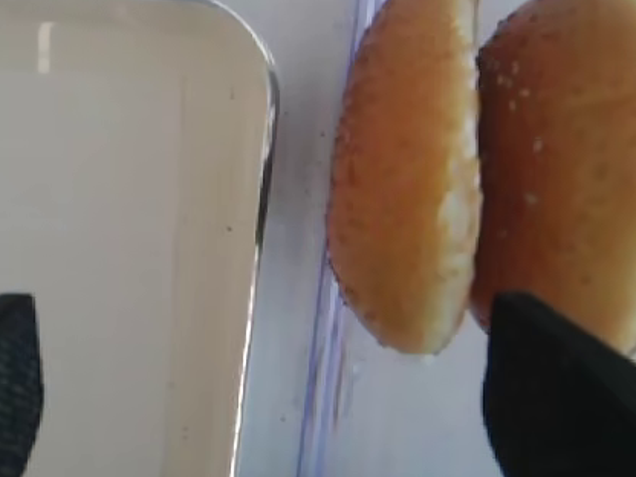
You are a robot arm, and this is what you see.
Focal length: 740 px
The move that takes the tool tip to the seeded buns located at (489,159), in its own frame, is 5.0 centimetres to the right, 1.4 centimetres up and 4.9 centimetres forward.
